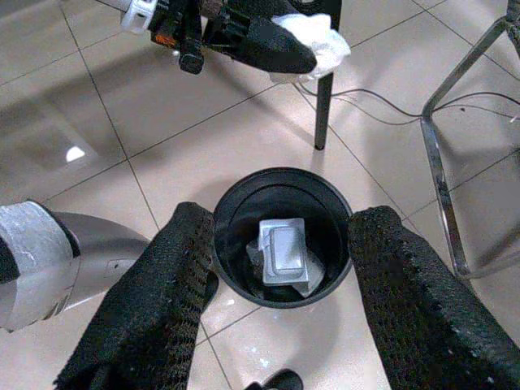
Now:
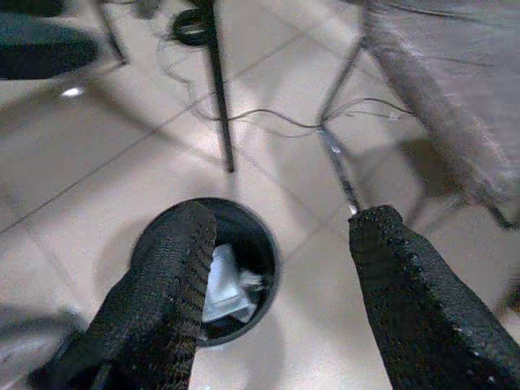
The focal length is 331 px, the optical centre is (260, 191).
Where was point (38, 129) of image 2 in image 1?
[151, 80]
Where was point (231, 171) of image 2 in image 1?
[320, 148]
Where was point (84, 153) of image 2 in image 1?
[186, 109]
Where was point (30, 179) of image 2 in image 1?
[138, 124]
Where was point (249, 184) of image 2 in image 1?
[335, 165]
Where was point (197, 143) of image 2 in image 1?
[290, 114]
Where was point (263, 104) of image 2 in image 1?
[366, 84]
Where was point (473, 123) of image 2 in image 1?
out of view
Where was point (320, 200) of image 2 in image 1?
[408, 194]
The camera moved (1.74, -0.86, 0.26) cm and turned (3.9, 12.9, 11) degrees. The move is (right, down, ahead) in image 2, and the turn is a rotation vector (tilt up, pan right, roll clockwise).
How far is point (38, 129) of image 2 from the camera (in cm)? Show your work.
Same point in image 1: (151, 80)
Lens distortion: small
Corrected for the turn = (151, 80) rotated by (-3.9, -12.9, -11) degrees = (44, 126)
Shift in x = 44 - 38 = 6 px, too small to triangulate
Depth by eye ~ 94.1 cm
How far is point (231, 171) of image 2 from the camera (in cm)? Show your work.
Same point in image 1: (320, 148)
Lens distortion: small
Corrected for the turn = (320, 148) rotated by (-3.9, -12.9, -11) degrees = (238, 168)
Shift in x = 238 - 231 = 7 px, too small to triangulate
Depth by eye ~ 88.2 cm
